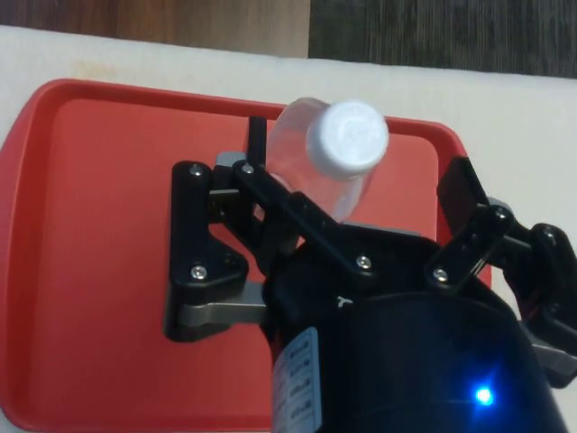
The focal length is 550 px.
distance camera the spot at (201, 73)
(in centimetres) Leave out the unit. 45.8
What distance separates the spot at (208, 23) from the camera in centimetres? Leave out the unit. 49.4
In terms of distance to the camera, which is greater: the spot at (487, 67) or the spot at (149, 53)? spot at (487, 67)
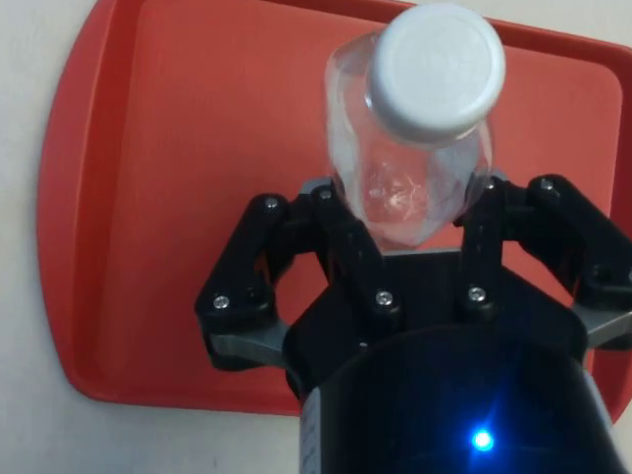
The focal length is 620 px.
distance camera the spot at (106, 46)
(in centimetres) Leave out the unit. 35.8
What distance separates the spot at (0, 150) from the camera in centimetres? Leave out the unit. 36.5
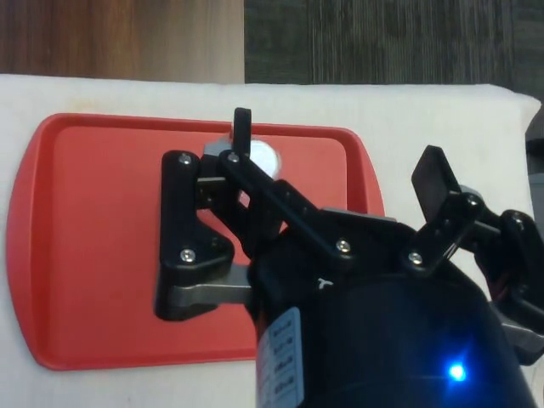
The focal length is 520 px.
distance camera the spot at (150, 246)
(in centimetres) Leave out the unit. 55.9
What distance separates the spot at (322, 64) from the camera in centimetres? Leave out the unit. 141.2
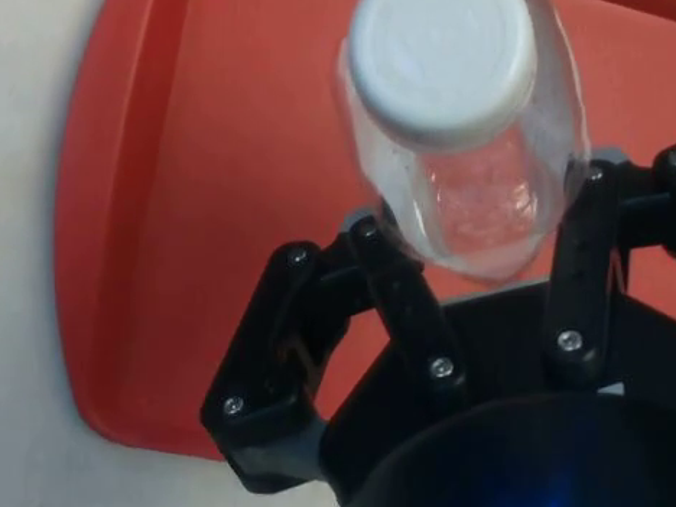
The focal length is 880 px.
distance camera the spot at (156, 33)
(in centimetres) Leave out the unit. 38.9
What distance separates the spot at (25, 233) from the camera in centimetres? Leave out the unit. 39.4
